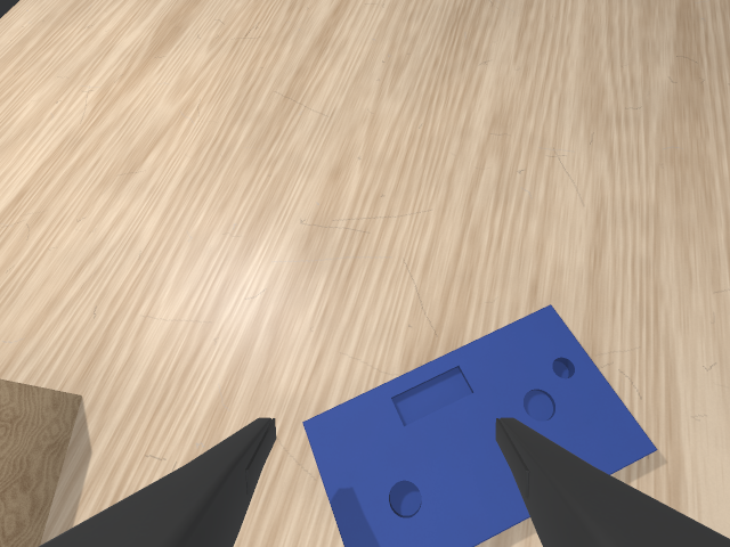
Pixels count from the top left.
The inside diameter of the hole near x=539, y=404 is 1.3 cm.
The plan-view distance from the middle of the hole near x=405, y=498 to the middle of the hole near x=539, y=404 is 7.0 cm.
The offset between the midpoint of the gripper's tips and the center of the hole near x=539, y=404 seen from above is 6.6 cm.
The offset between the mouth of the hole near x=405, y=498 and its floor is 0.7 cm.
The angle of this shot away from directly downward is 27°.
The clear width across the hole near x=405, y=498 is 1.3 cm.
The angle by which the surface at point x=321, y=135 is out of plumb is 90°.
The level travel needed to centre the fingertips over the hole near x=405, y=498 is 2.5 cm.
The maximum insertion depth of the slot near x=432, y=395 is 0.4 cm.
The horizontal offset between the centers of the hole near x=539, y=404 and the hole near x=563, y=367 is 2.1 cm.
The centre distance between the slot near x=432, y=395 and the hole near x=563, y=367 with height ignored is 6.0 cm.
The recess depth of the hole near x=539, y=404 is 0.3 cm.
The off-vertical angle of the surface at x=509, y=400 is 90°.
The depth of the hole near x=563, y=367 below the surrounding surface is 0.7 cm.
